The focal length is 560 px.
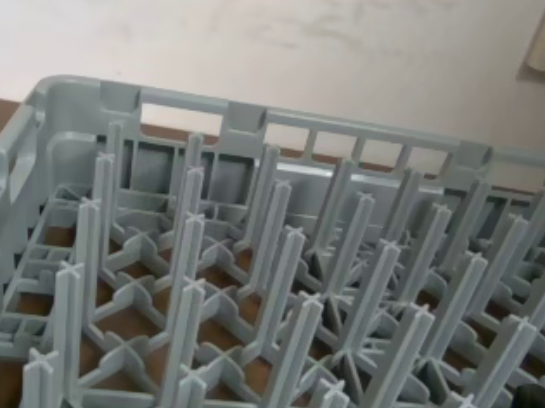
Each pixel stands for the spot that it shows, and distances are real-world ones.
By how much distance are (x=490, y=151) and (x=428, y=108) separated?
19.9 cm

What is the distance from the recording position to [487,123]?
0.673 m

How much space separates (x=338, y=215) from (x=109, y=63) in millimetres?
307

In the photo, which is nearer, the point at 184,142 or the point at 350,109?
the point at 184,142

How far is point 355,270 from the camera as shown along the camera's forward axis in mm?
427

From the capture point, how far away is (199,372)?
0.995 feet

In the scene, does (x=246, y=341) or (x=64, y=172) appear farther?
(x=64, y=172)

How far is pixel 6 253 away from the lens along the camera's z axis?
1.004ft

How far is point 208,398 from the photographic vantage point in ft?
0.991

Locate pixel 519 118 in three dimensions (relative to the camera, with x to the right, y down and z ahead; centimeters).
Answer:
(28.8, -10.0, 67.5)

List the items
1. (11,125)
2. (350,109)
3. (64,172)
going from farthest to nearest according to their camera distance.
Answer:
(350,109)
(64,172)
(11,125)

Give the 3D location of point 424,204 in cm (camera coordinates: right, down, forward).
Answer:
(12.5, 0.1, 47.4)

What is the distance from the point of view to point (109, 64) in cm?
58.4

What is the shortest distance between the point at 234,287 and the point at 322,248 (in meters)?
0.093

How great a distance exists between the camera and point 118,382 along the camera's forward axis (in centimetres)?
29.5

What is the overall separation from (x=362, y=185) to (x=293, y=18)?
22.0 centimetres

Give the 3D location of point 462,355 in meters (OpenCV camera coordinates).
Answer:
(0.127, 0.102, 0.387)

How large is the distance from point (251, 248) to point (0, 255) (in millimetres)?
196

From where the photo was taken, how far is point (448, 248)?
46.2 cm

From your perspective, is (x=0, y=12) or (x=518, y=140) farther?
(x=518, y=140)

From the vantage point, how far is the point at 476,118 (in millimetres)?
668

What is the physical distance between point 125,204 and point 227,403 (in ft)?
0.657

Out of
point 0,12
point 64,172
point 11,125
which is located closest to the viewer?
point 11,125
